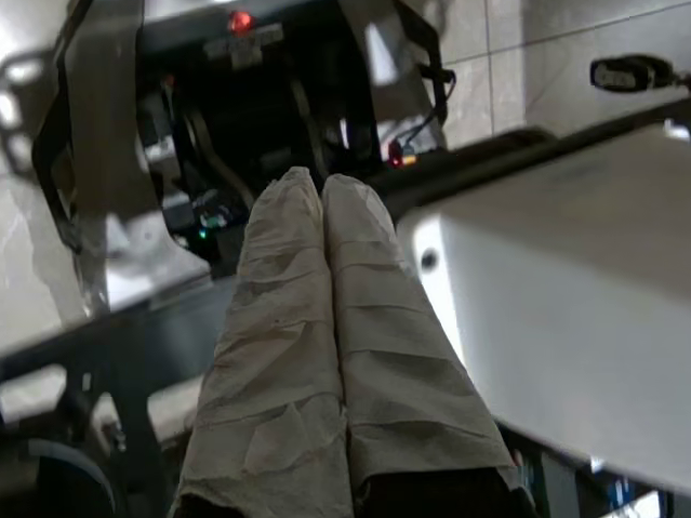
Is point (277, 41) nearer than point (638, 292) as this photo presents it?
No

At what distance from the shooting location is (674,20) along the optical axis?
4.904 feet

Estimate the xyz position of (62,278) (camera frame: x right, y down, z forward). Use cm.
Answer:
(-48.2, 3.4, 115.5)

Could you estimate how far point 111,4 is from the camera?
0.842 meters

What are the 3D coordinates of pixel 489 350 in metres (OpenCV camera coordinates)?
(0.079, 0.051, 0.411)

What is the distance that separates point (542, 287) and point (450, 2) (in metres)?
1.018

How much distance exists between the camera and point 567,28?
1392 mm

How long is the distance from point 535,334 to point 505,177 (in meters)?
0.108

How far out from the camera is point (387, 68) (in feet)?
3.288

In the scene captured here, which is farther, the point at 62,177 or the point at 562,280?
the point at 62,177

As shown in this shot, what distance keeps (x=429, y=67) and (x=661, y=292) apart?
0.789 metres

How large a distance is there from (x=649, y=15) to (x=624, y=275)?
1.312 m

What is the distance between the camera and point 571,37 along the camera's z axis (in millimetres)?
1405

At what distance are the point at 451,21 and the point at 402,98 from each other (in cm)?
34.0

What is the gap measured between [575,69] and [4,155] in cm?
107.1

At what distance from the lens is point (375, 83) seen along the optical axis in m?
1.003

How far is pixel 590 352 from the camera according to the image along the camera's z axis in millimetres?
363

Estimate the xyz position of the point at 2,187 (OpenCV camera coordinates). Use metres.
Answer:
(-0.545, -0.113, 1.062)

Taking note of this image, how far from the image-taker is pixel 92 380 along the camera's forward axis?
35.0 centimetres

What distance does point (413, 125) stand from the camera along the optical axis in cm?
105.3

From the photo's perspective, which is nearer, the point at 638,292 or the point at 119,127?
the point at 638,292
